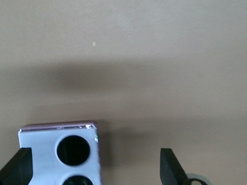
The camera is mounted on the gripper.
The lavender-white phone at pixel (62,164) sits 6.2 centimetres from the gripper's fingertips.
